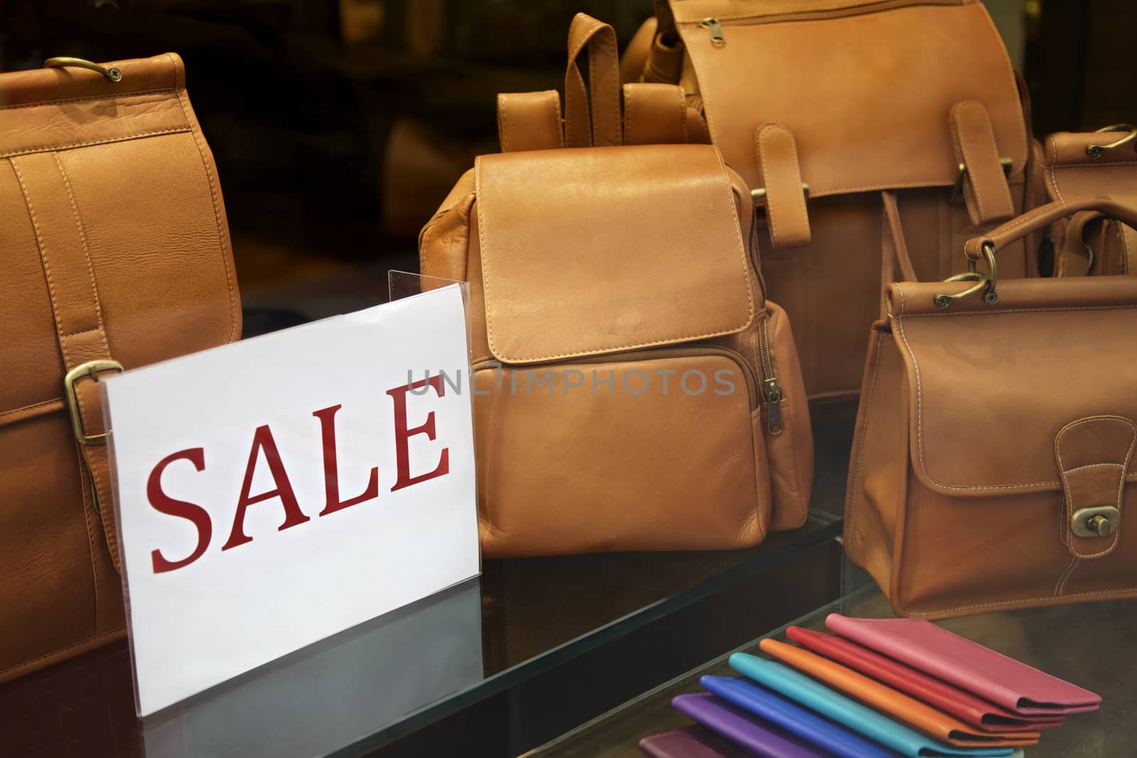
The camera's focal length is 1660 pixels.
**Question:** Grasp planning: width of the leather handle loop at [596, 87]? Spell it out.
**Answer:** forty-two millimetres

**Question:** narrower than 140 millimetres, the leather handbag at [621, 352]?
**Answer:** nope

**Question:** From this photo, how wide is the brass buckle at [74, 400]? Spell it out.
**Answer:** thirty-eight millimetres

**Question:** Does the white sign card at [291, 486] stretch wider than 200 millimetres?
**Answer:** yep

**Question:** Report the longest visible dimension of the orange leather wallet at [894, 701]. Spell it out.
**Answer:** one hundred ninety millimetres

**Question:** Next: overall length of the leather handle loop at [596, 87]. Spell it out.
**Answer:** one hundred two millimetres

